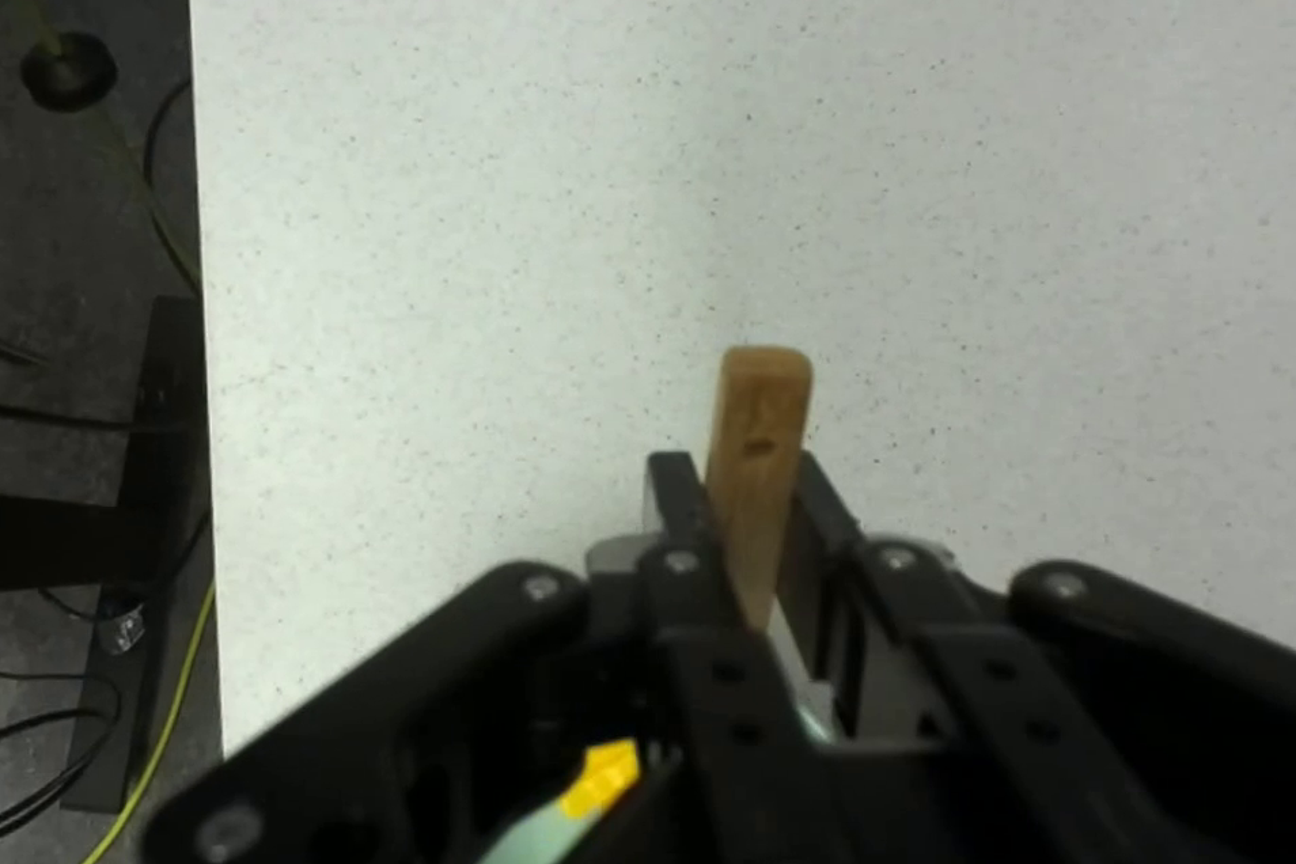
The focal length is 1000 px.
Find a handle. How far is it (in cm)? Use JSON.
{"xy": [760, 421], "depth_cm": 14.4}
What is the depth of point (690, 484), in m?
0.153
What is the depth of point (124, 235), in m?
1.285
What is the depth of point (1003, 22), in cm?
47.1
